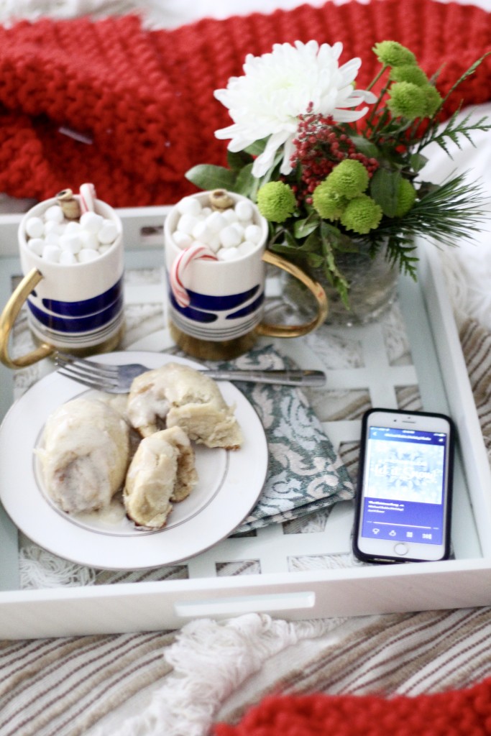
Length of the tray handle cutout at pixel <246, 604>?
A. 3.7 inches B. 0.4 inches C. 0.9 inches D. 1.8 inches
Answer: A. 3.7 inches
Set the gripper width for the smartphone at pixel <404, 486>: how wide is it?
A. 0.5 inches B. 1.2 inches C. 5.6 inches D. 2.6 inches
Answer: D. 2.6 inches
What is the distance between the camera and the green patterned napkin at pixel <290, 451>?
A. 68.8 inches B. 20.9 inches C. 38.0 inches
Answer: C. 38.0 inches
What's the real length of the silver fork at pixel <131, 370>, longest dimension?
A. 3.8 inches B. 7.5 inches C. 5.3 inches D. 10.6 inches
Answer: B. 7.5 inches
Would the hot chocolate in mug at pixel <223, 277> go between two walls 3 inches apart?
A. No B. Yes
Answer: A. No
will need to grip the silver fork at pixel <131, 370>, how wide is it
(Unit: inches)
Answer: 0.9 inches
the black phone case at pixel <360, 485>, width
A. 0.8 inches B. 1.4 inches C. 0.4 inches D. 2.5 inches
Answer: D. 2.5 inches
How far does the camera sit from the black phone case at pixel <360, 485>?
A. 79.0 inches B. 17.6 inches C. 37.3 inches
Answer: C. 37.3 inches
